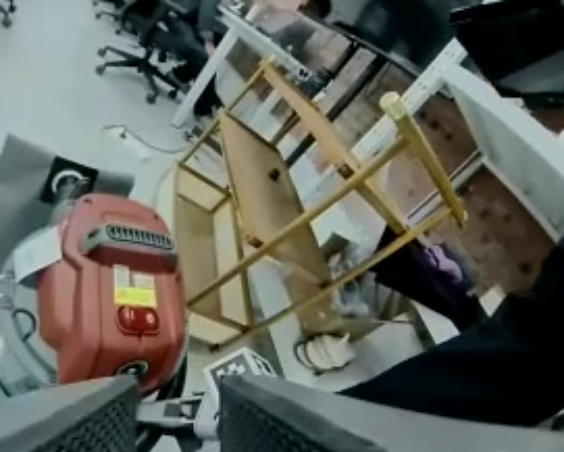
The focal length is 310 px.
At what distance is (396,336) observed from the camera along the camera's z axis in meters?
1.420

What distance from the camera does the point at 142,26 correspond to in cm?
161.1

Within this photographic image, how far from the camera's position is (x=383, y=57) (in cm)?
127.0

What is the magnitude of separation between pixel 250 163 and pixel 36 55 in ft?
5.093

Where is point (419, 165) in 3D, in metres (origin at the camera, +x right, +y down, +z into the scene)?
(0.656, -0.278, 1.524)

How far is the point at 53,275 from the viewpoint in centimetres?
32.0

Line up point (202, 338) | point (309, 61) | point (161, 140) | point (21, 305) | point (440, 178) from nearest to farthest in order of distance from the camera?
point (21, 305)
point (440, 178)
point (202, 338)
point (161, 140)
point (309, 61)

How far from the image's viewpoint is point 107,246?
0.357m

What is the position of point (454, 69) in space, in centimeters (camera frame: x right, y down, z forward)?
(48.7, -40.7, 81.5)

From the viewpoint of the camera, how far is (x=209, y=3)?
64.16 inches

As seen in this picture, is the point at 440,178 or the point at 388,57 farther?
the point at 388,57

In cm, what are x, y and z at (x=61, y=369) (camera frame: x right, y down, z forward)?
(-25.6, 18.2, 29.9)

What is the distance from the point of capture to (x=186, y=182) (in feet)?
4.223

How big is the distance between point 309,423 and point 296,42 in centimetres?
235.5

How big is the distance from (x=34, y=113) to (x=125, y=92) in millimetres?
806

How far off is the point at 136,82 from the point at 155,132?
67.3 cm

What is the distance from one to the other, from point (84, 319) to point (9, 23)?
2268mm

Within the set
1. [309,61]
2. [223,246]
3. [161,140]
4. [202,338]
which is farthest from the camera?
[309,61]

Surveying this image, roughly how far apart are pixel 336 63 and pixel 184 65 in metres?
1.126

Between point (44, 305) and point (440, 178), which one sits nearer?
point (44, 305)

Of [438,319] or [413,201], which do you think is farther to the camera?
[413,201]

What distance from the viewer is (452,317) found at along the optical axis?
72.4 centimetres

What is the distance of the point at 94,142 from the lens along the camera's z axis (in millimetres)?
1187
